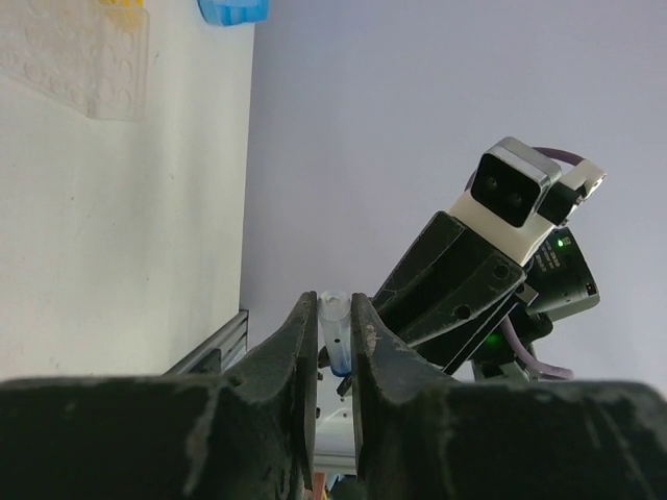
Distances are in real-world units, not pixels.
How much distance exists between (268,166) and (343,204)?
6.41 inches

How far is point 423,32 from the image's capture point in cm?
77.6

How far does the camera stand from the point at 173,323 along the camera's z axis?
439 millimetres

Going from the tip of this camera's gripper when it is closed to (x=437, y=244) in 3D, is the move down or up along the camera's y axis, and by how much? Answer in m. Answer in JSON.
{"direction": "up", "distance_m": 0.022}

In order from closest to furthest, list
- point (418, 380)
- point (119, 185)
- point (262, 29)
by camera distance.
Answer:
point (418, 380) → point (119, 185) → point (262, 29)

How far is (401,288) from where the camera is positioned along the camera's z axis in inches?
9.28

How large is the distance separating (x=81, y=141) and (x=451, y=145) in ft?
2.167

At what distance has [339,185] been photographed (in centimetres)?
79.0

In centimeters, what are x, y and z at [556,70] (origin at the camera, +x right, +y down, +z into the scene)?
(41.7, -34.6, 77.7)

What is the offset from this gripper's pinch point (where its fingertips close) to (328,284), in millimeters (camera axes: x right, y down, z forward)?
(-20, 51, 655)

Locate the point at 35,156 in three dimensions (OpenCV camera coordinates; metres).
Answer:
(-0.172, -0.052, 0.228)

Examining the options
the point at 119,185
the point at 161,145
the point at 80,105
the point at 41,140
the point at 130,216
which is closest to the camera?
the point at 41,140

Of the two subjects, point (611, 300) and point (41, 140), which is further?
point (611, 300)

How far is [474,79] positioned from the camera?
30.69 inches

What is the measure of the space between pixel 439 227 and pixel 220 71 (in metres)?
0.430

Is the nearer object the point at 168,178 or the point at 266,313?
the point at 168,178

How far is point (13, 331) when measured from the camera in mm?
219

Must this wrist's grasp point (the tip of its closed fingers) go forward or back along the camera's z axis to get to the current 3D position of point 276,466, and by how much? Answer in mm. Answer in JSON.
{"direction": "back", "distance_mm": 91}

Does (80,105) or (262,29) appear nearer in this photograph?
(80,105)

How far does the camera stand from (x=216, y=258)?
58.3cm

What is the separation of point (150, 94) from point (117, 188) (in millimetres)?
100

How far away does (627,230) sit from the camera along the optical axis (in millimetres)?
788

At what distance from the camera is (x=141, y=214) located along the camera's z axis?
355 mm

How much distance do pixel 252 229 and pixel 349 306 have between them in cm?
68.0

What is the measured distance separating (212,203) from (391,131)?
39.8 cm

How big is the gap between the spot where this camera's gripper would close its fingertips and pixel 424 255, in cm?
11.2

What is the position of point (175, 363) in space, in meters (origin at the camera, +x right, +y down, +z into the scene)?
(-0.185, 0.128, 0.455)
